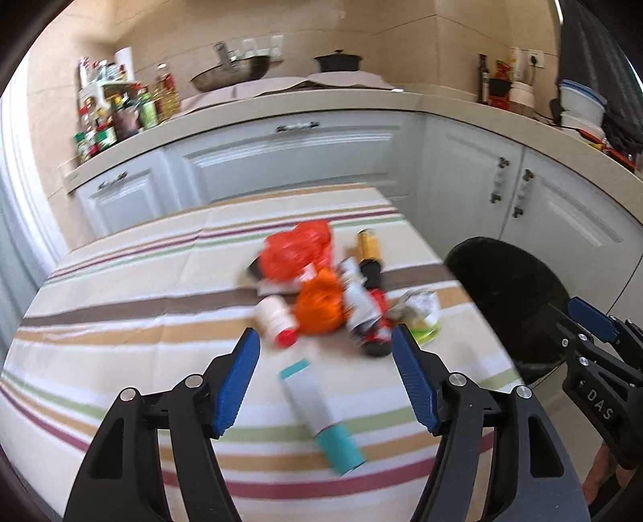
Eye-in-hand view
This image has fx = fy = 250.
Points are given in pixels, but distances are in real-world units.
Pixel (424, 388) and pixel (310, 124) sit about 27 inches from each other.
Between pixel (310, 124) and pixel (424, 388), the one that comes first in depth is pixel (424, 388).
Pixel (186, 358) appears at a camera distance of 7 inches.
